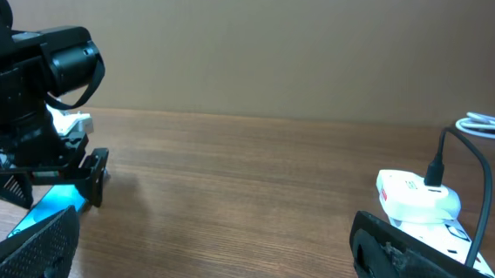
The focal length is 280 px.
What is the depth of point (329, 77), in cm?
56.4
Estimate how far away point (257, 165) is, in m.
0.458
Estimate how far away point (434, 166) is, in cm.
30.1
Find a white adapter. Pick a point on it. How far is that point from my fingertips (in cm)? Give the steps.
Where the fingertips would meet: pixel (214, 223), depth: about 9.5 cm
White adapter: pixel (416, 203), depth: about 29.2 cm
Forward = object depth - fingertip depth = 29.2 - 9.5 = 19.7 cm
Right of the fingertips: about 21.0 cm
Down from the fingertips: about 5.2 cm
Straight-line distance = sqrt(forward^2 + right^2 + down^2) = sqrt(19.7^2 + 21.0^2 + 5.2^2) = 29.3 cm
